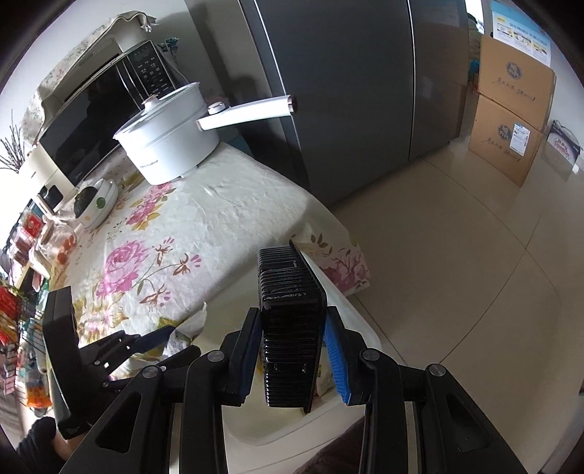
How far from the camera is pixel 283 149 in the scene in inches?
21.38

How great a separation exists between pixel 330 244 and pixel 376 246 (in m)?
0.286

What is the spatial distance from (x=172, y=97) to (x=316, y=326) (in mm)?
521

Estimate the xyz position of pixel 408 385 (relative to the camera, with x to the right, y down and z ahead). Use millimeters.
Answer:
(41, 46, 63)

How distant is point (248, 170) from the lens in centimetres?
38.6

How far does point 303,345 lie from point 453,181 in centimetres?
85.0

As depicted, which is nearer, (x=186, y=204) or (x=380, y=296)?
(x=186, y=204)

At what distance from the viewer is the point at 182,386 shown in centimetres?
6.3

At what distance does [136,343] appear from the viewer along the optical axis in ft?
0.614

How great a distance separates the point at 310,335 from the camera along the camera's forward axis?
117 millimetres

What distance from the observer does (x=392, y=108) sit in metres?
0.469

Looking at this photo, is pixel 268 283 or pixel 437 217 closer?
pixel 268 283

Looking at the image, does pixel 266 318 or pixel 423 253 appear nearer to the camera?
pixel 266 318

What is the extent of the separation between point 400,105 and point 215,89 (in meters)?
0.713

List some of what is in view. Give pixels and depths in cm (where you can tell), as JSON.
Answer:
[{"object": "tray", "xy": [290, 328], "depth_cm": 11.6}, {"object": "floor", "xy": [456, 237], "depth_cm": 53.8}, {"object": "wrapper", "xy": [193, 323]}]

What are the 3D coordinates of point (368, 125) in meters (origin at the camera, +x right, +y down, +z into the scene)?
(0.190, -0.336, 0.481)

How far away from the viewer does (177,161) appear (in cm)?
40.1

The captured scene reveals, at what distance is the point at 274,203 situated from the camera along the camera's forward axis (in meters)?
0.317
